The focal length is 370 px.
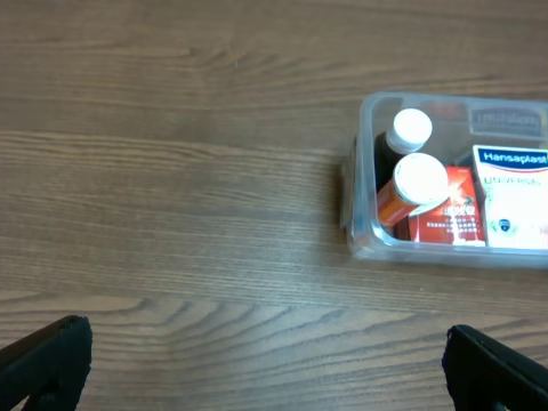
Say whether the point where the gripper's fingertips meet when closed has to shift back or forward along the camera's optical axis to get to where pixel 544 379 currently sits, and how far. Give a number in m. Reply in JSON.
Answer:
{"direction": "back", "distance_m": 0.029}

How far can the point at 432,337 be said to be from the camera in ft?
1.133

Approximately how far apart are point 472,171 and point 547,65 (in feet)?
0.750

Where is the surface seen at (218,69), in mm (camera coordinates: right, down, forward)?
(-63, -155, 420)

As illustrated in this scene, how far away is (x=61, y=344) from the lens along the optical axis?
0.081 meters

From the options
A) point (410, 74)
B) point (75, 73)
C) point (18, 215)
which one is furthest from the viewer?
point (410, 74)

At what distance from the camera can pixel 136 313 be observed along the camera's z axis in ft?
1.076

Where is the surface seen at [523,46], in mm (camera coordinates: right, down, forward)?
(316, -202, 472)

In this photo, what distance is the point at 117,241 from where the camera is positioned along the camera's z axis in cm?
34.7

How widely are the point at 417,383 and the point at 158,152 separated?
331mm

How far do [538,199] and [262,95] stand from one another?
0.293 m

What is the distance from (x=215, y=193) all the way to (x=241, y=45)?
18.8cm

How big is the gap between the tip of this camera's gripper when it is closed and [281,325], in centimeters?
25.3

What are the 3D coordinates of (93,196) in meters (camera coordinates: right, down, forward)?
(-0.177, -0.008, 0.359)

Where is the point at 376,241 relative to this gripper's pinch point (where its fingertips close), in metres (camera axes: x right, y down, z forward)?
(0.078, -0.007, 0.180)

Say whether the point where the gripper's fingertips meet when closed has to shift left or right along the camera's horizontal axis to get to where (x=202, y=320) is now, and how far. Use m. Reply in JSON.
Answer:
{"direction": "left", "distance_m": 0.061}

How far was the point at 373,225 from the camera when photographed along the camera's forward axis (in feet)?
0.888

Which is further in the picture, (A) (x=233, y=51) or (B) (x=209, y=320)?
(A) (x=233, y=51)

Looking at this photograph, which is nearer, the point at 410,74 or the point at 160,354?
the point at 160,354

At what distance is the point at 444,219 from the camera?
340mm

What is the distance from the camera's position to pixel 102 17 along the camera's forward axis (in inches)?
16.93

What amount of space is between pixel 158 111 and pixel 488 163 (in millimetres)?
338

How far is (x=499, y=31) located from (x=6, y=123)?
0.592 m

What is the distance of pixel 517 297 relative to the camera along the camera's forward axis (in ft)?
1.198

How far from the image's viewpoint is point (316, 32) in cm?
45.0

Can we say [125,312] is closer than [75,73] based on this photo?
Yes

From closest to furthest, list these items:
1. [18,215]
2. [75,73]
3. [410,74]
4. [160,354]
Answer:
[160,354] → [18,215] → [75,73] → [410,74]
